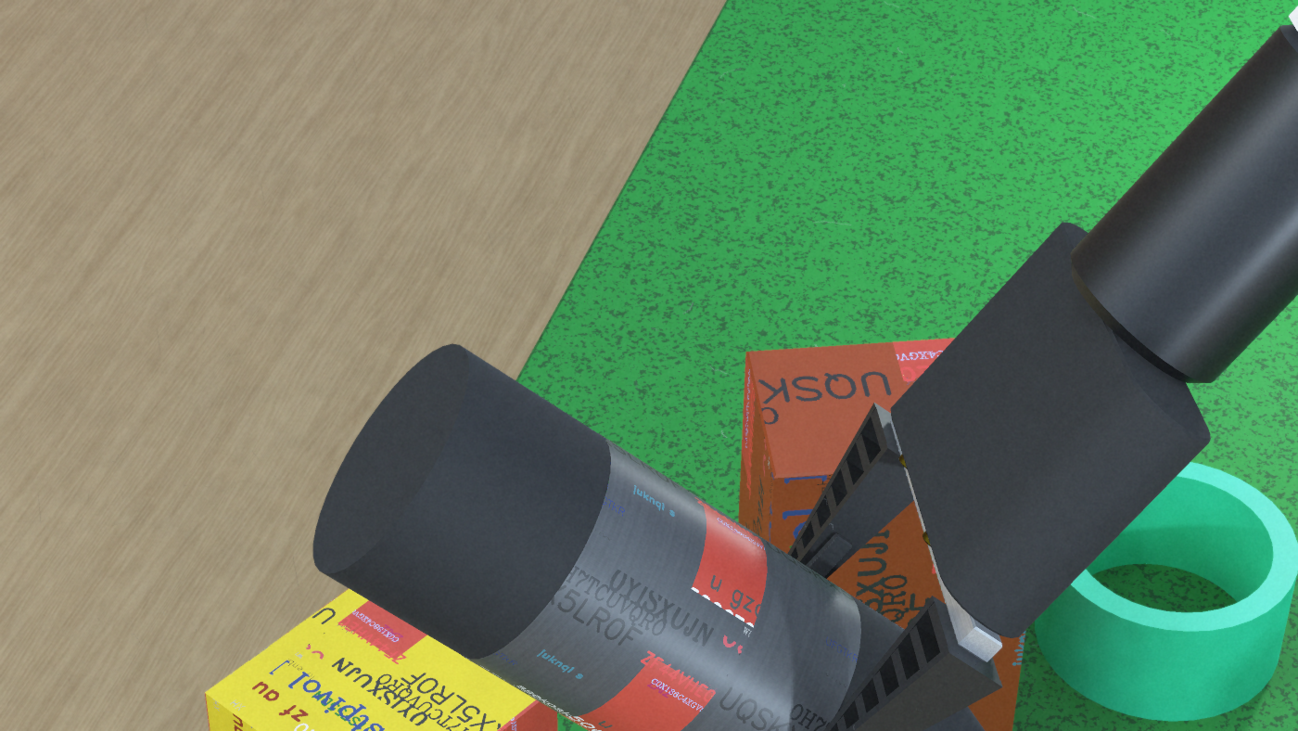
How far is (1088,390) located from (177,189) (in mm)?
1988

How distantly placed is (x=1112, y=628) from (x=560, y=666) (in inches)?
18.34

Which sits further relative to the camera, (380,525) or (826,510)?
(826,510)

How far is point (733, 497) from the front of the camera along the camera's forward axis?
118.7 centimetres

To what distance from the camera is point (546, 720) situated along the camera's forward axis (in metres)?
0.830

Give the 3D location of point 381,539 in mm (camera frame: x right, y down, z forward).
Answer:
(-58, 38, 630)

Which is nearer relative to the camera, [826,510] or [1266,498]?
[826,510]

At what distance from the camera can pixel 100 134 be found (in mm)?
2606

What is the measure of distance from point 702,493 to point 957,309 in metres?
0.167

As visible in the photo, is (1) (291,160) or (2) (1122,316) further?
(1) (291,160)

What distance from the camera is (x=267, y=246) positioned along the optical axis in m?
2.484

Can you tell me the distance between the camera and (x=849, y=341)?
4.149 ft

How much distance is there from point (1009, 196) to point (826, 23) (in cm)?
16.4

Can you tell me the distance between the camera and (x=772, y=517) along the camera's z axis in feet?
3.147

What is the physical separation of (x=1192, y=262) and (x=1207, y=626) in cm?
46.4

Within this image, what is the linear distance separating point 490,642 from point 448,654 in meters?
0.189

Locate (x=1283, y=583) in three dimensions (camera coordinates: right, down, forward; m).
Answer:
(0.238, 0.082, 1.083)

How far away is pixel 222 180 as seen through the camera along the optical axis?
100.61 inches

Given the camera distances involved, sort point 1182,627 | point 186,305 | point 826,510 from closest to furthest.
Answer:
point 826,510 → point 1182,627 → point 186,305

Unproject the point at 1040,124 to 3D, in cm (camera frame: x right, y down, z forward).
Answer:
(18.8, -11.6, 139.2)

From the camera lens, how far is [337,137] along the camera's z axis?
8.554 feet

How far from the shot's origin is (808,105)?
1.402m

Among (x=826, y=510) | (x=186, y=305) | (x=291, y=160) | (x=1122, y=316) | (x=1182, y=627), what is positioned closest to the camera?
(x=1122, y=316)
